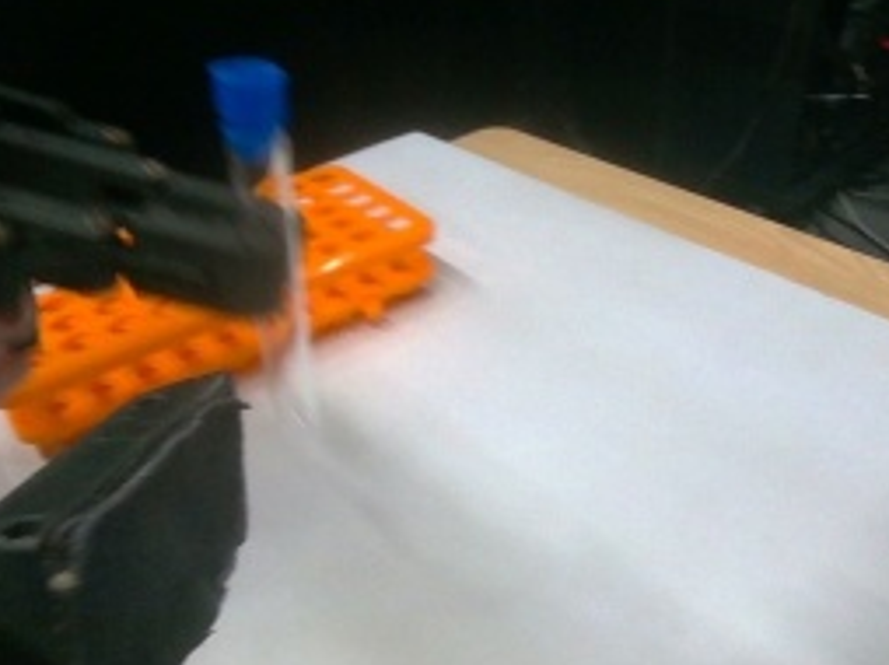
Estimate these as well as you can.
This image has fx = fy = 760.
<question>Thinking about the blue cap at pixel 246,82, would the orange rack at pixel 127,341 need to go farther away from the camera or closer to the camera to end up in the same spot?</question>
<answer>closer</answer>
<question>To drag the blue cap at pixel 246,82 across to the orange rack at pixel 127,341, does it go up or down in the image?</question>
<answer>down</answer>
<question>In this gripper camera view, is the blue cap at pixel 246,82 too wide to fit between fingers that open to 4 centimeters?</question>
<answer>No.</answer>
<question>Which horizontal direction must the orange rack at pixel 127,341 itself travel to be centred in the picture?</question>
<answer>right</answer>
